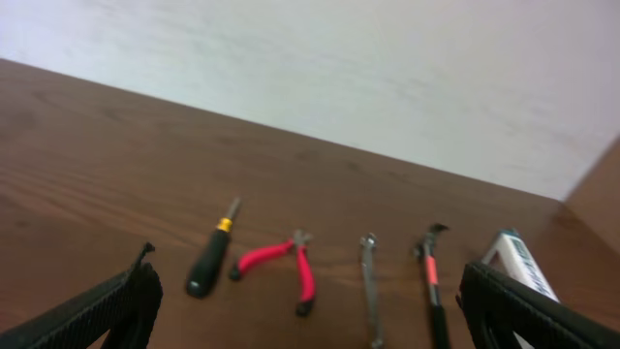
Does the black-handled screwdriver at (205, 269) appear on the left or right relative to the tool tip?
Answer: left
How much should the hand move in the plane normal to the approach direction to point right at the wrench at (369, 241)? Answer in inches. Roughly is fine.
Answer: right by 3 in, then down by 7 in
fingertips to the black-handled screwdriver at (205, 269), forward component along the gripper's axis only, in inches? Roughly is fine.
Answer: 6 in
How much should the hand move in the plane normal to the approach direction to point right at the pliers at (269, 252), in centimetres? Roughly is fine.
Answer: left by 4 cm, then down by 14 cm
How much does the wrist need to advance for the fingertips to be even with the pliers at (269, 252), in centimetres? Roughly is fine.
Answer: 19 cm
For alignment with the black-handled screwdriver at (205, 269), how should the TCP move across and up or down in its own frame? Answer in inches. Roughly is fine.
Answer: left by 4 in, then down by 5 in
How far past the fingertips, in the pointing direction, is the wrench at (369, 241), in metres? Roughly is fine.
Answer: 0.25 m
